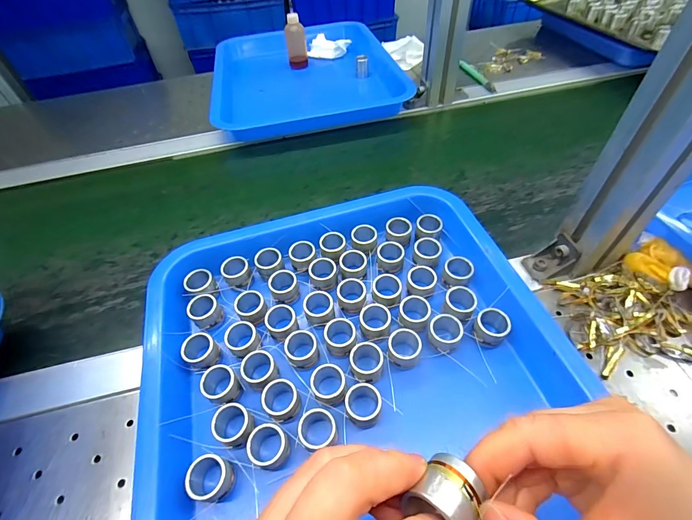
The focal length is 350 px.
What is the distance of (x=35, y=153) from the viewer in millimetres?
1565

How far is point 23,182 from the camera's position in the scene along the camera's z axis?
1.607 ft

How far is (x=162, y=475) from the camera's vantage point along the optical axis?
21.3 cm

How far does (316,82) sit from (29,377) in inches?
23.41

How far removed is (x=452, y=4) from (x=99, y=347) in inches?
21.60

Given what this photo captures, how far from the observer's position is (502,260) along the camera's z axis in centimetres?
29.6

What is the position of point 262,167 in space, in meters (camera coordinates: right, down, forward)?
(-0.113, -0.124, 0.467)

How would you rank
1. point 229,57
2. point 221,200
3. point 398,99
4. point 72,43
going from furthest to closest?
point 72,43 → point 229,57 → point 398,99 → point 221,200

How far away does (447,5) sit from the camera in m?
0.440

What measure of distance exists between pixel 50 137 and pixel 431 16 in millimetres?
1864

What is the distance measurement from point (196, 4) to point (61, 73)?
645mm

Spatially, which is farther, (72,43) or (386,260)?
(72,43)

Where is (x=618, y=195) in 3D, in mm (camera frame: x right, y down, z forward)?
(203, -48, 259)

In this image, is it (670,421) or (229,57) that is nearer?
(670,421)

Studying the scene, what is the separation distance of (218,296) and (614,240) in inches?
13.48

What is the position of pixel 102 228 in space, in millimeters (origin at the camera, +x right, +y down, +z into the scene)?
(-280, -36, 400)

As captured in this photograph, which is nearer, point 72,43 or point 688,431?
point 688,431

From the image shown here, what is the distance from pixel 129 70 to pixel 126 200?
4.726ft

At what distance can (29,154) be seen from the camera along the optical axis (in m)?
1.551

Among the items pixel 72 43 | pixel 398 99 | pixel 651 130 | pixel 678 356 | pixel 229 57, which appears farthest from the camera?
pixel 72 43

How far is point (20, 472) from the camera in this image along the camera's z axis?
24.6 centimetres

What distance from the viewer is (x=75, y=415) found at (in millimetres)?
269

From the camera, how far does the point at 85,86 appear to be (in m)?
1.517
